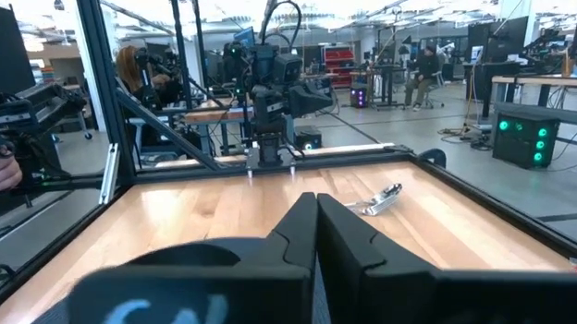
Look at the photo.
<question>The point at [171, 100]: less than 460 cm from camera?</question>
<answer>yes</answer>
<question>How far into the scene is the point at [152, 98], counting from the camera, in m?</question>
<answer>It's 1.702 m away.</answer>
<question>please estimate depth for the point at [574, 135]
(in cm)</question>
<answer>259.0 cm from the camera.</answer>
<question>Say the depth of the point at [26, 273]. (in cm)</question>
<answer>Approximately 38.2 cm.</answer>
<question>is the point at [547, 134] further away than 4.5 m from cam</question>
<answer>no</answer>
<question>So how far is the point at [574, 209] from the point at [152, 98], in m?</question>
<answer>About 2.509 m.</answer>
